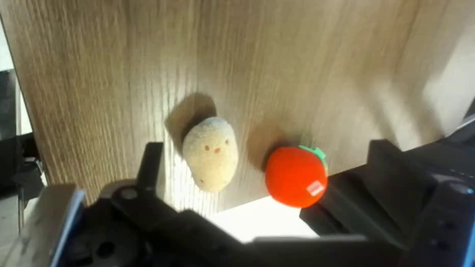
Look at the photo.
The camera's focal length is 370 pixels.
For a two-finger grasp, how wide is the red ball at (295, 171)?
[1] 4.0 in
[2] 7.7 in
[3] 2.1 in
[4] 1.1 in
[3] 2.1 in
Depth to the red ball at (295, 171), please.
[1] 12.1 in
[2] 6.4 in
[1] 12.1 in
